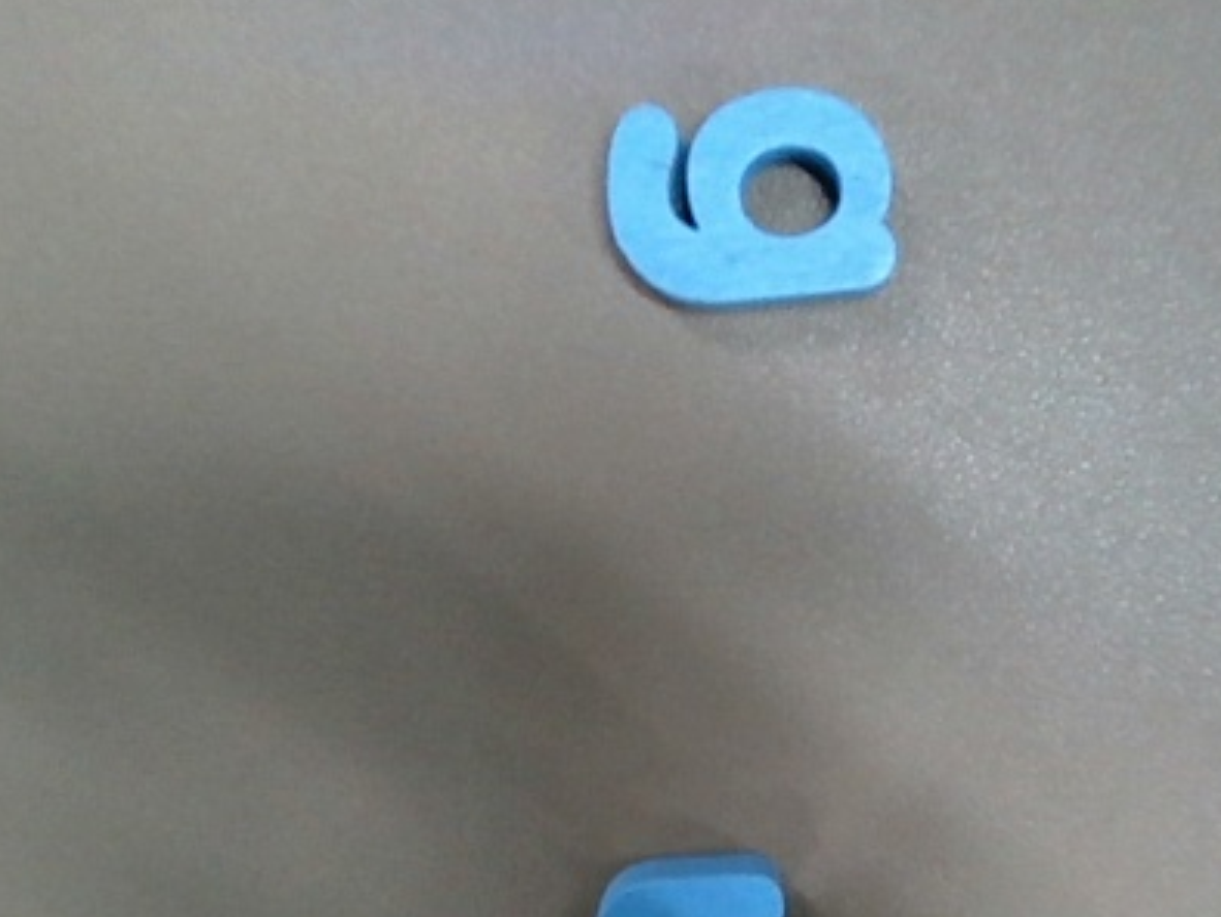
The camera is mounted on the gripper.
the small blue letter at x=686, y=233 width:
3.2 cm
